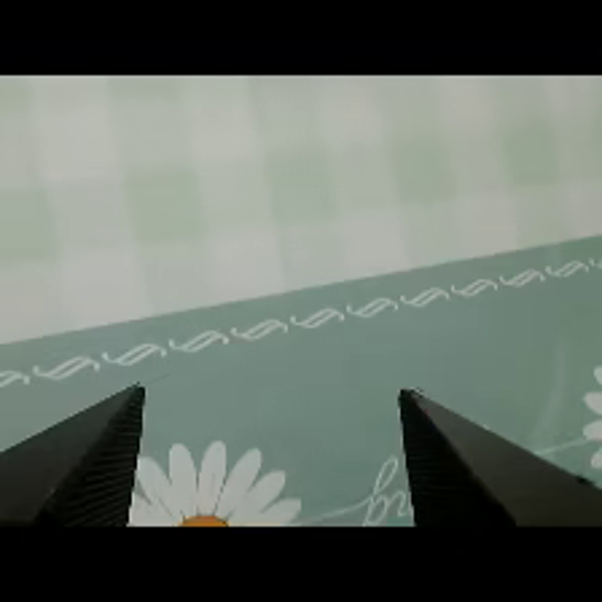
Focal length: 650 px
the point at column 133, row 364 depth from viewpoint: 33.8 centimetres
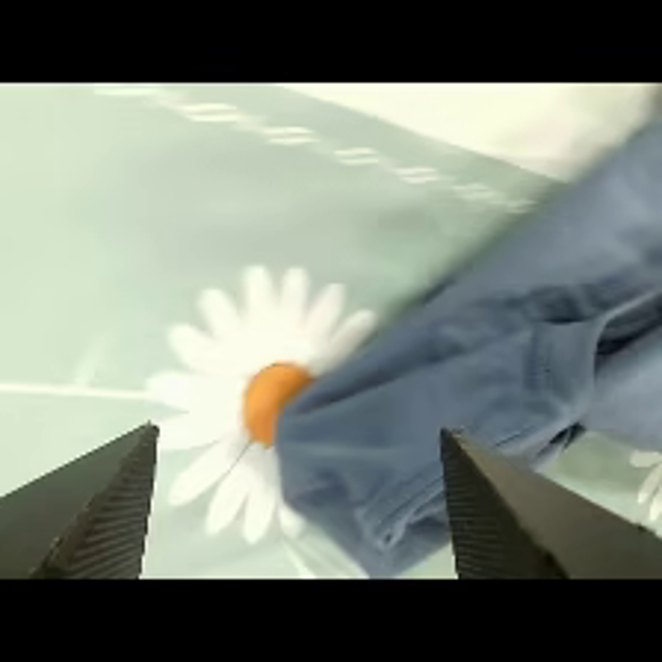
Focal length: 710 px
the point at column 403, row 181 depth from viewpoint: 32.7 centimetres
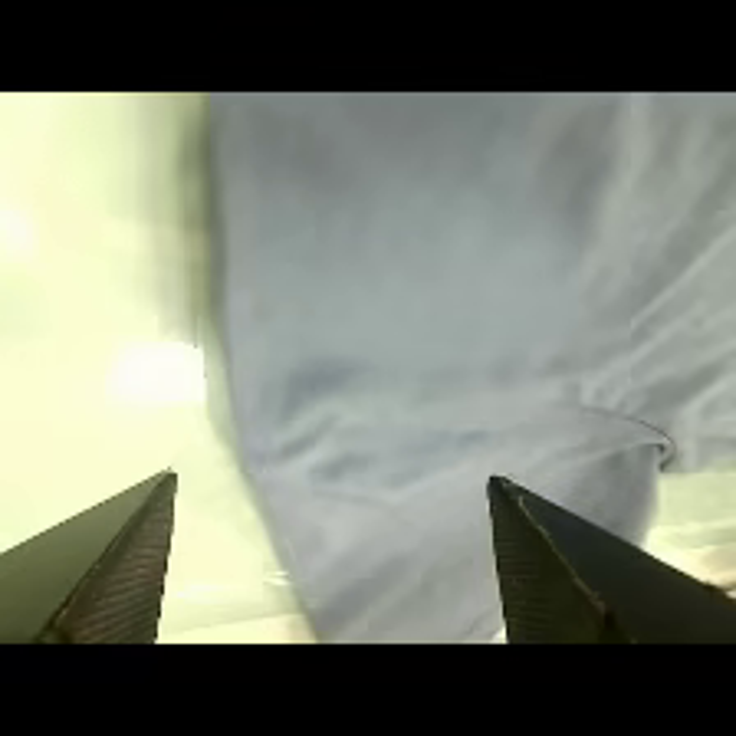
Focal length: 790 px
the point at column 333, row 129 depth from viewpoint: 17.6 centimetres
